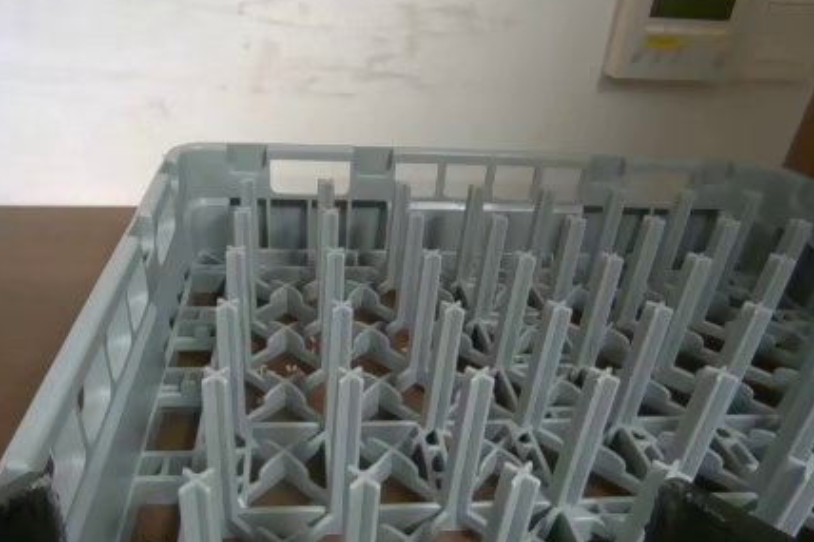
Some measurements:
Distance between end-effector fingertips and the grey rack seen at x=514, y=415? Give it in mm. Just the number.
269
